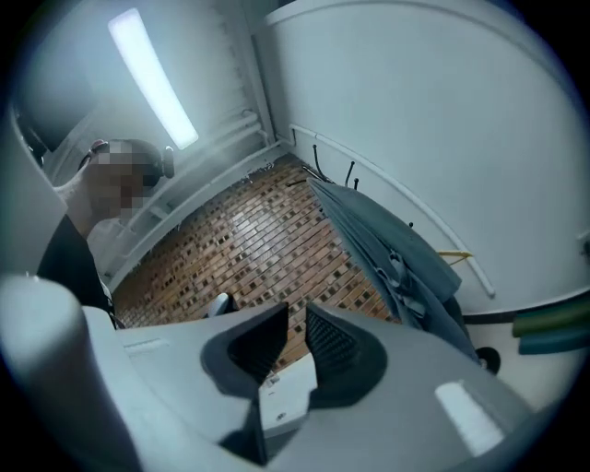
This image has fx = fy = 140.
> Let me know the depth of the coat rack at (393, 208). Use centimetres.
84.3
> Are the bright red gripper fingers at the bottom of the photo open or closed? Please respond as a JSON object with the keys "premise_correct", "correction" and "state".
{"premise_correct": false, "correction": "The gripper fingers are black, not bright red.", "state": "open"}
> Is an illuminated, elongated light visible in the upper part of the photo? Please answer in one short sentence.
Yes, an illuminated, elongated light is visible in the upper part of the photo.
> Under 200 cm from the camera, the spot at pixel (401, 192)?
yes
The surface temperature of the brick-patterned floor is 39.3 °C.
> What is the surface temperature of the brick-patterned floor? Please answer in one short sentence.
The surface temperature of the brick-patterned floor is 39.3 °C.
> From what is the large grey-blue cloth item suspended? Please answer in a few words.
From the rail with hooks
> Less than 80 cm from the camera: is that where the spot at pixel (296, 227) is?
no
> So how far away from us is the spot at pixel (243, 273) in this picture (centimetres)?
96.9
